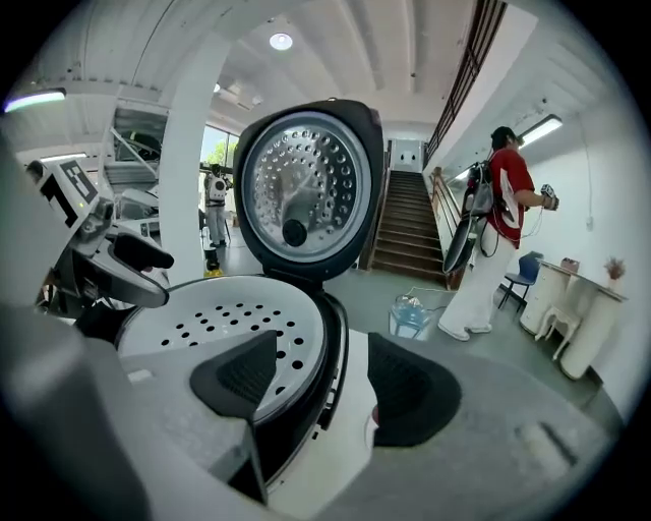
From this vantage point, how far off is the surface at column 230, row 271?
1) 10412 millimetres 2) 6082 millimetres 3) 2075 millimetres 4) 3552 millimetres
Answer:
3
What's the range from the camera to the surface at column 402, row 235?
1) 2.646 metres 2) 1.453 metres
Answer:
1
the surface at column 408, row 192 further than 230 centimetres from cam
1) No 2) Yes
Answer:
2
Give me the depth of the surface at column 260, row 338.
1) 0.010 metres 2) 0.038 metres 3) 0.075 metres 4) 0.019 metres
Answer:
3
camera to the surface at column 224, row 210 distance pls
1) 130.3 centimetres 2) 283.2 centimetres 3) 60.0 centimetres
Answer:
2
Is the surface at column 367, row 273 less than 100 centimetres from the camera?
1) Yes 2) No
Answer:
2
